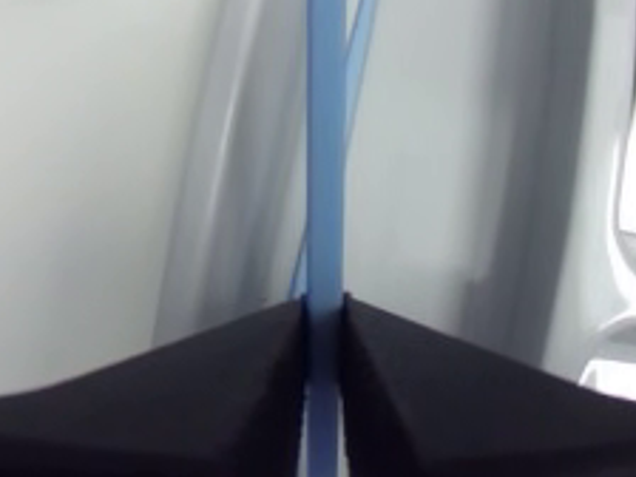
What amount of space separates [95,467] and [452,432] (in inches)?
1.11

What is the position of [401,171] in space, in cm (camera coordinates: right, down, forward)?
(2.3, -1.9, 17.9)

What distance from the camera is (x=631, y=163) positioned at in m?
0.163

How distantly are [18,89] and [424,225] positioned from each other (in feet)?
0.479

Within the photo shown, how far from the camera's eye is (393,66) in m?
0.183

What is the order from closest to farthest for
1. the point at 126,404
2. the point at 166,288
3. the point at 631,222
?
the point at 126,404
the point at 166,288
the point at 631,222

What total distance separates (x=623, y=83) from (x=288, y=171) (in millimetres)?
92

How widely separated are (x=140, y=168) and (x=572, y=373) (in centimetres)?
13.7

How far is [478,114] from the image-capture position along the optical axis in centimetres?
17.7

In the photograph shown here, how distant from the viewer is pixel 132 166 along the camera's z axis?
0.195 m

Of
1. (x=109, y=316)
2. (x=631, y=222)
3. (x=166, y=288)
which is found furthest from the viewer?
(x=109, y=316)

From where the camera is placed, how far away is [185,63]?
0.640ft

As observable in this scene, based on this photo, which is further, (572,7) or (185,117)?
(185,117)

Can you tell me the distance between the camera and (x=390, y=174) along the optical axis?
0.590 ft

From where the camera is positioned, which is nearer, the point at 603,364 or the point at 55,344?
the point at 603,364

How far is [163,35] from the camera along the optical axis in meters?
0.198

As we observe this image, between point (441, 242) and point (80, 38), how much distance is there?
13.7cm

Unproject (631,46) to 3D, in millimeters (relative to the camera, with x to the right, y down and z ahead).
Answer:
(68, -39, 123)

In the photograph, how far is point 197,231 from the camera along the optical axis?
13.9 cm

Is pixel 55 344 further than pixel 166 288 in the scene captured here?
Yes

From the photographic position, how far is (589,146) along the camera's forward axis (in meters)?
0.124

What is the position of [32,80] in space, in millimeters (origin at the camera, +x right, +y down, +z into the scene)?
(-100, -52, 205)

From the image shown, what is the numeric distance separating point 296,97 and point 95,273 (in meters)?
0.083
